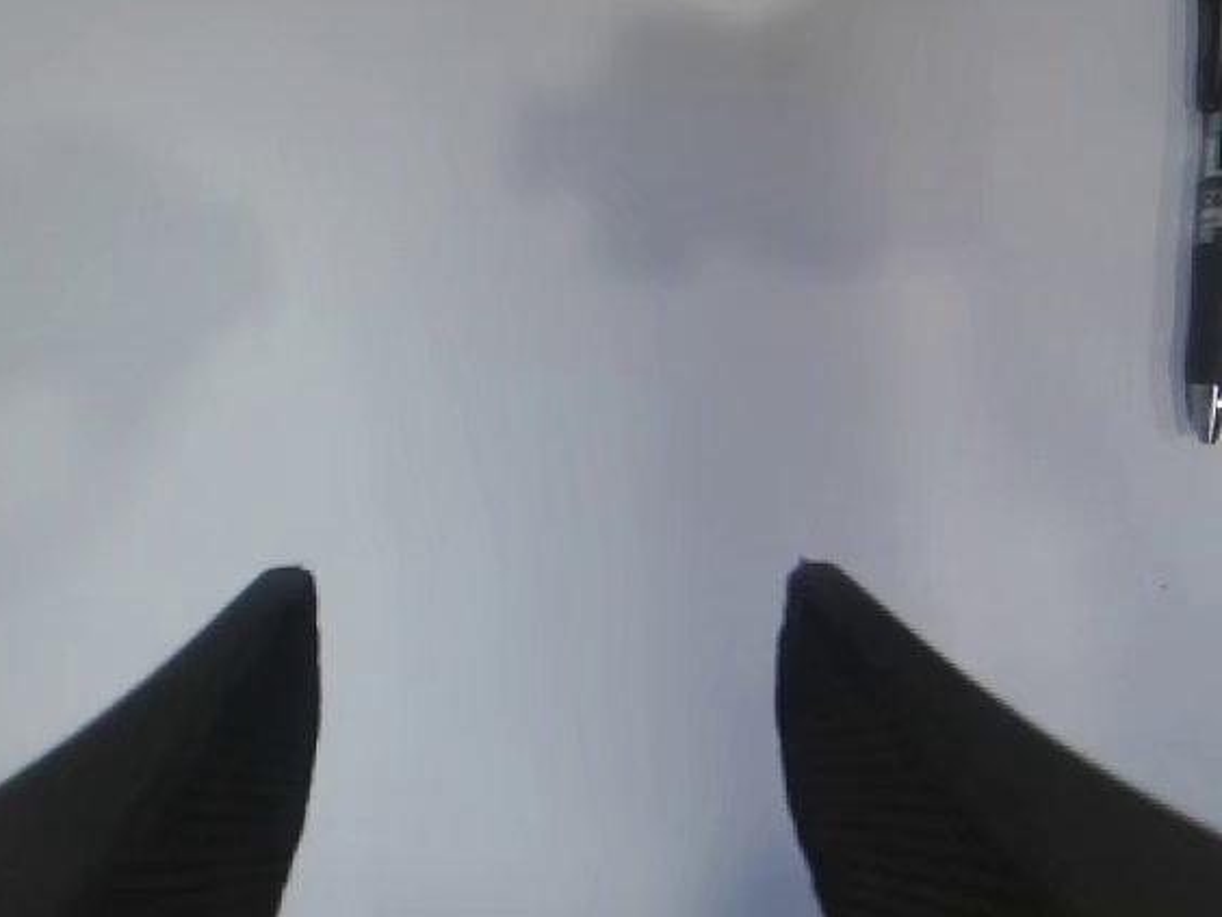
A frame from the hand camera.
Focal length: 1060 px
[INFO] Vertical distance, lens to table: 27cm
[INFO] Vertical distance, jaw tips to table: 15cm
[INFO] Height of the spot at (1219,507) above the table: 0cm
